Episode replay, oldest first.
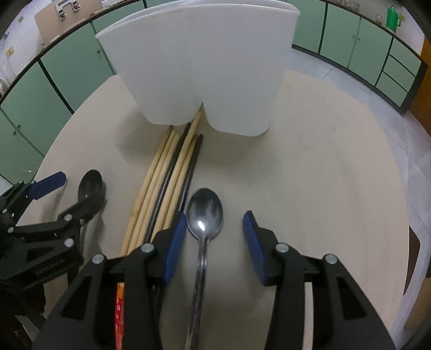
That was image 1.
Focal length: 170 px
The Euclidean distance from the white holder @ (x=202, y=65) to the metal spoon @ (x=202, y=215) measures 4.2 inches.
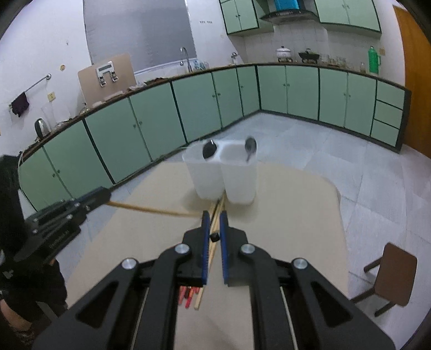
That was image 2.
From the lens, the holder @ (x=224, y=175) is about 13.5 inches away.
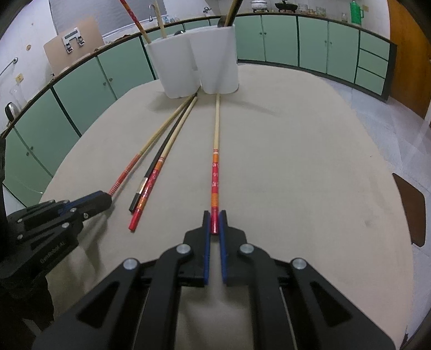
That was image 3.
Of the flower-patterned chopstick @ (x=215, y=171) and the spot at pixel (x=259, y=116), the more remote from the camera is the spot at pixel (x=259, y=116).
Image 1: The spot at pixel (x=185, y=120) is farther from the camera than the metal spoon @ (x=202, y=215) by 2.2 inches.
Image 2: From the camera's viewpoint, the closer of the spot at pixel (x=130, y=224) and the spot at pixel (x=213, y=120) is the spot at pixel (x=130, y=224).
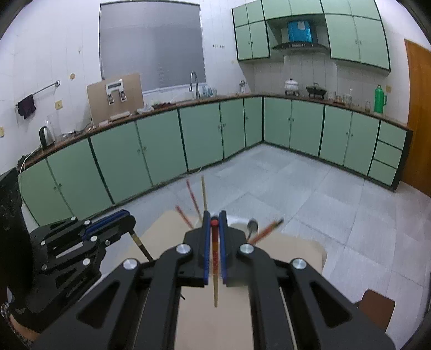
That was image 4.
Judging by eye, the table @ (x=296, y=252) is 16.6 inches from the camera.
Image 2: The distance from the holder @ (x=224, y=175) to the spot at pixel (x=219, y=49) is 105.4 inches.
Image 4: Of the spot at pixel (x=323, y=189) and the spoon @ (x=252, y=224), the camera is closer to the spoon @ (x=252, y=224).
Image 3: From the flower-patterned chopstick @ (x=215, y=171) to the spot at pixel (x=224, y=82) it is 7.3 inches.
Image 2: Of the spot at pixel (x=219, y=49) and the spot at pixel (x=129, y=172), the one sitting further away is the spot at pixel (x=219, y=49).
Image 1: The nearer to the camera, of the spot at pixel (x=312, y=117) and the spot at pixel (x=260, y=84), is the spot at pixel (x=260, y=84).
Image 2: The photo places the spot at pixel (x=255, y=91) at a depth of 89.1 inches.
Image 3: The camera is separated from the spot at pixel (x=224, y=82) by 10.3 inches.
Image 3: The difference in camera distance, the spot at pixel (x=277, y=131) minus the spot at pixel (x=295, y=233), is 3.0 inches.
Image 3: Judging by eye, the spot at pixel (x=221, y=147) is 7.4 inches from the camera.
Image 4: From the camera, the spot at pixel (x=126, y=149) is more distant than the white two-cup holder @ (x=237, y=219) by 37.4 inches.
